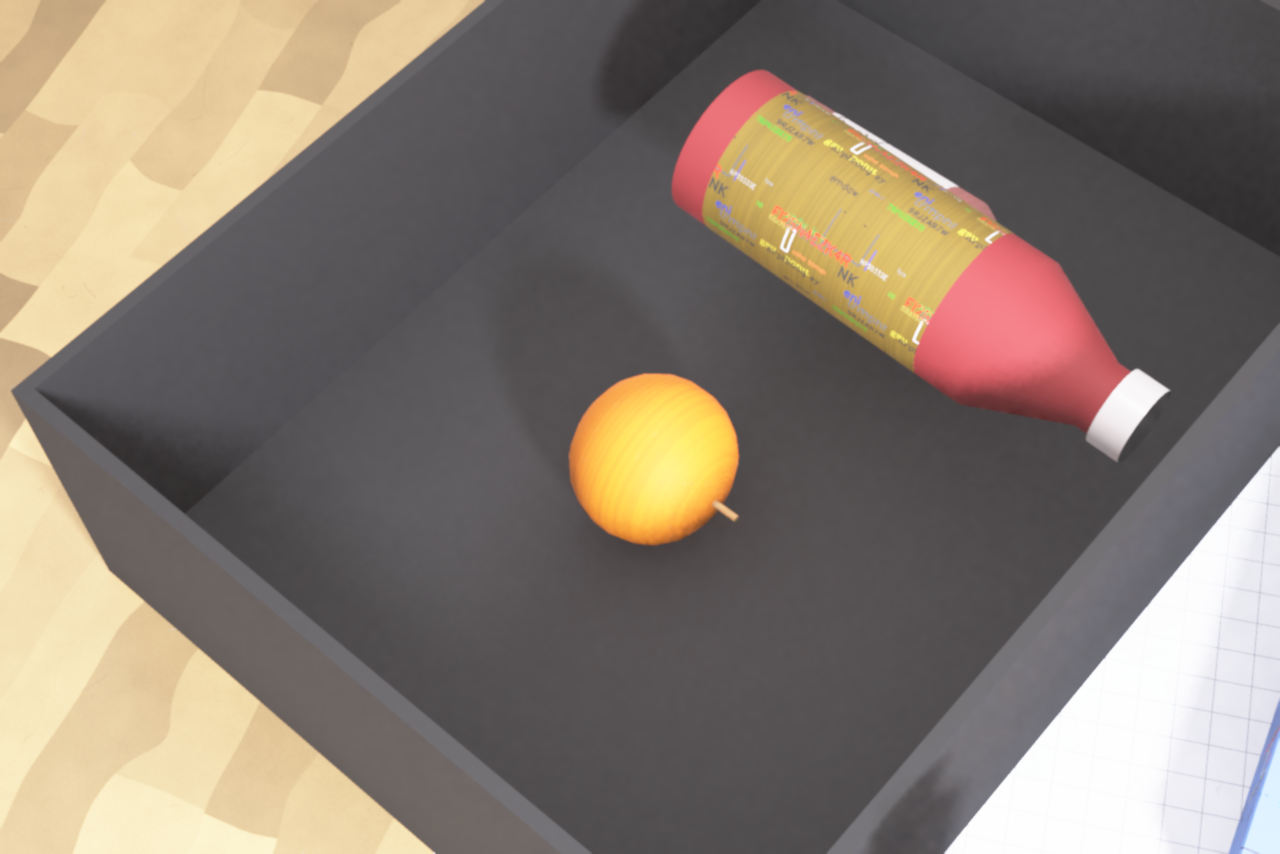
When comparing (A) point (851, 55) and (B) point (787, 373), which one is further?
(A) point (851, 55)

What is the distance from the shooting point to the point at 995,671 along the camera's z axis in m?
0.57

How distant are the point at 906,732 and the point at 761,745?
5.0 centimetres

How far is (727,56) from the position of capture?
865mm

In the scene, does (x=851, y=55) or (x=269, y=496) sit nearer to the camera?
(x=269, y=496)

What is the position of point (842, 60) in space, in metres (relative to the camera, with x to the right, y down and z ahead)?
(0.087, -0.157, 0.861)

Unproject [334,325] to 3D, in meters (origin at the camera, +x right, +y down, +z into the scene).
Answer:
(-0.116, -0.038, 0.759)

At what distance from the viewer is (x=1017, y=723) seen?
0.64m

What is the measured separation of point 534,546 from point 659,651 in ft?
0.21

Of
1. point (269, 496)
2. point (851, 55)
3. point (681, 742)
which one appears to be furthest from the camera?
point (851, 55)

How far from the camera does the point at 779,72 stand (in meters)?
0.86

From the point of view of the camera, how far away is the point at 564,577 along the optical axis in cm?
73.0

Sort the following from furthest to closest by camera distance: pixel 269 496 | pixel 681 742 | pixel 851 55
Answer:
pixel 851 55, pixel 269 496, pixel 681 742

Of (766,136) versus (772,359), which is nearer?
(766,136)

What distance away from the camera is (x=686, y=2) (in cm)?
83.1

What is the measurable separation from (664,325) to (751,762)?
18.7 cm

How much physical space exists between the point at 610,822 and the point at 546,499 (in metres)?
0.13

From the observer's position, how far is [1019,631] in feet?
1.91

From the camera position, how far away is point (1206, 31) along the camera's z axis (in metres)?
0.74

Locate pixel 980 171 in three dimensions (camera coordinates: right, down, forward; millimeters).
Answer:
(140, -105, 825)

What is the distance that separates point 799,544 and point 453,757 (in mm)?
206

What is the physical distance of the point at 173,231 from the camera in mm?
829

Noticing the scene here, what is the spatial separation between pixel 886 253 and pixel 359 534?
0.22 m
